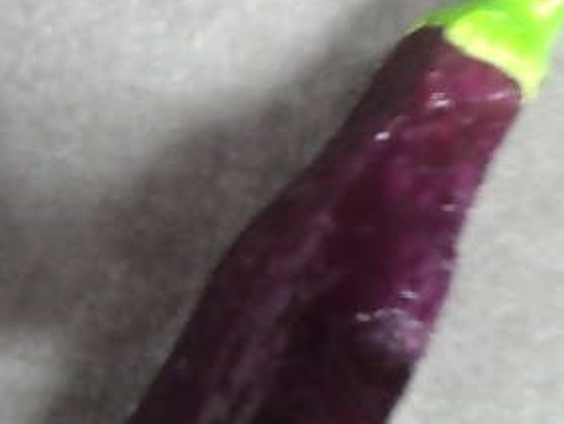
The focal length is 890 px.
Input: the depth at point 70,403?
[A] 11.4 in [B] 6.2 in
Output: B
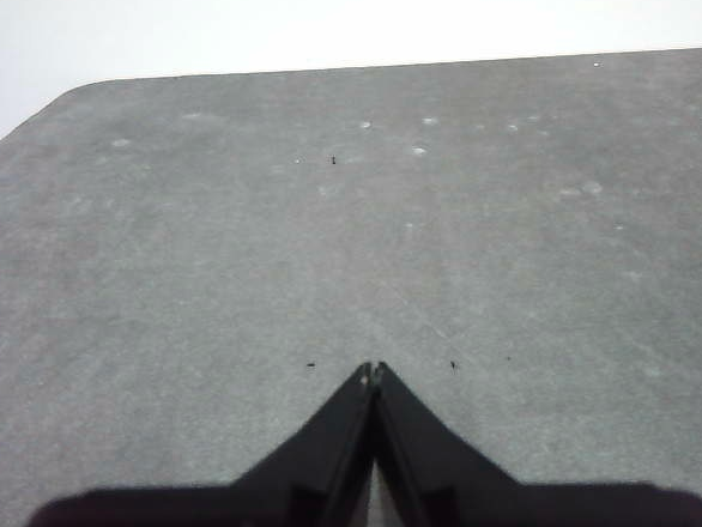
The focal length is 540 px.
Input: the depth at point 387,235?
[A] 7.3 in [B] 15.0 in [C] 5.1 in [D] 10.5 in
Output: B
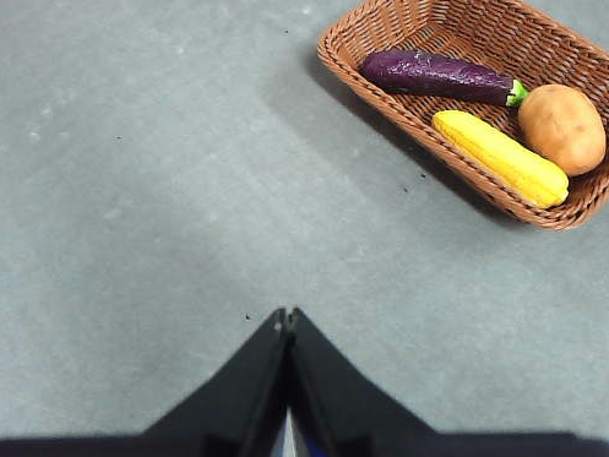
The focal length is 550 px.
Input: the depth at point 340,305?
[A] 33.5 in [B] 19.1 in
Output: B
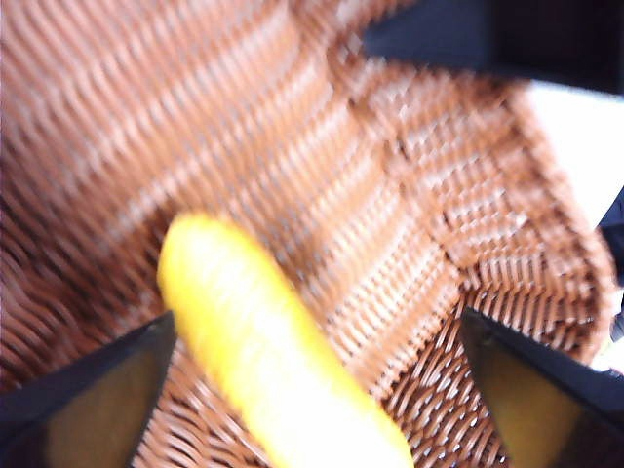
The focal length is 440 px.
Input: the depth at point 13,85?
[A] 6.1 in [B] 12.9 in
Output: A
